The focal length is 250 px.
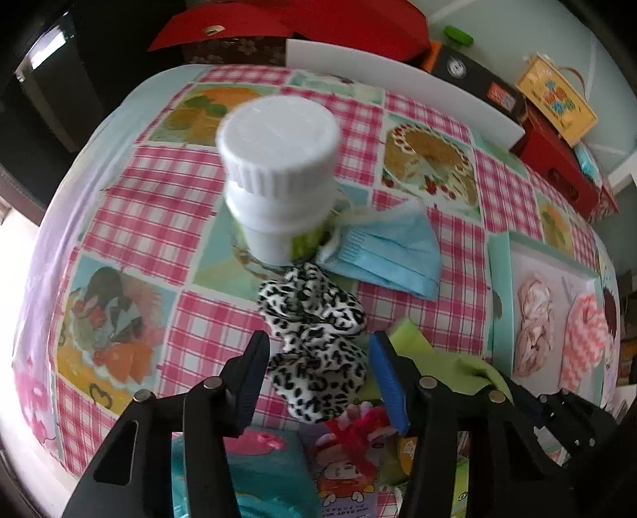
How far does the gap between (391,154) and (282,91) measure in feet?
0.481

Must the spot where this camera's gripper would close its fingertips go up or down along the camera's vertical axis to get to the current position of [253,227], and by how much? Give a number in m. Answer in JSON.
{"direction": "up", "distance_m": 0.057}

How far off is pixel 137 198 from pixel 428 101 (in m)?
0.397

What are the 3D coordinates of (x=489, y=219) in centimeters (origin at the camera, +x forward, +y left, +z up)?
(20.7, -18.2, 5.7)

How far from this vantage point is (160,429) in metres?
0.057

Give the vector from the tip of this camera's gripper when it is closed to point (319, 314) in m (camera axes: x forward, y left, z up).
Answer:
(0.009, -0.002, 0.012)

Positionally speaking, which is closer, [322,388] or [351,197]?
[322,388]

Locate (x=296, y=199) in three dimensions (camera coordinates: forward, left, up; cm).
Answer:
(9.7, 0.9, 3.1)

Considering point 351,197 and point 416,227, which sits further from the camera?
point 351,197

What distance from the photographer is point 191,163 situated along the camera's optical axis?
0.608 ft

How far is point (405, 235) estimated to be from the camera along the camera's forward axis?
0.164 meters

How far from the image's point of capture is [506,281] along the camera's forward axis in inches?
6.32

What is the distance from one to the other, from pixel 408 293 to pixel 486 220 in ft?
0.450

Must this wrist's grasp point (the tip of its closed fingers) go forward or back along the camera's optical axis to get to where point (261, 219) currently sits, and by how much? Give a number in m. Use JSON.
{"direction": "back", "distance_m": 0.023}

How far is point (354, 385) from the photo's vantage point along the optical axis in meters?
0.118

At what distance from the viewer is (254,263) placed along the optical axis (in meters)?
0.171

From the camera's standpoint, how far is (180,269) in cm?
16.2

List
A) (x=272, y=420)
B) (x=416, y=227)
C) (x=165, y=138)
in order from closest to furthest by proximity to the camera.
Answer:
(x=272, y=420) < (x=416, y=227) < (x=165, y=138)

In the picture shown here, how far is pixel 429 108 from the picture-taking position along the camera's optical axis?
0.247 m

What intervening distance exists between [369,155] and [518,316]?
0.709 ft

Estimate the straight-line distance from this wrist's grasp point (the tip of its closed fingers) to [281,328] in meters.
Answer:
0.021

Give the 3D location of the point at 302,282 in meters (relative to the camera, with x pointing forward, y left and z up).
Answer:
(0.147, 0.009, -0.005)

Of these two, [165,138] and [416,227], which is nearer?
[416,227]

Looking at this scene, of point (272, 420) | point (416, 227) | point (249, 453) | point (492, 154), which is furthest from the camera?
point (492, 154)

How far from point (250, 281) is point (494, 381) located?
0.178 m

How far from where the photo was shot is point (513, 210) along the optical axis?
0.218 metres

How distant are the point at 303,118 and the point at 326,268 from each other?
0.100m
